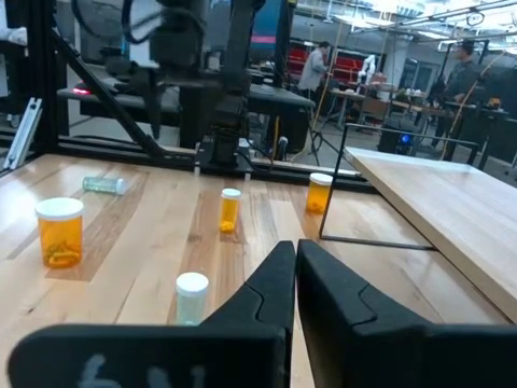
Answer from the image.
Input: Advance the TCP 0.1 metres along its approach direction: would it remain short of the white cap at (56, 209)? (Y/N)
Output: Y
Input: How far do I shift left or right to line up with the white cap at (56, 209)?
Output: left by 0.226 metres
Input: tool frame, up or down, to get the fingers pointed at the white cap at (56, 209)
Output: down
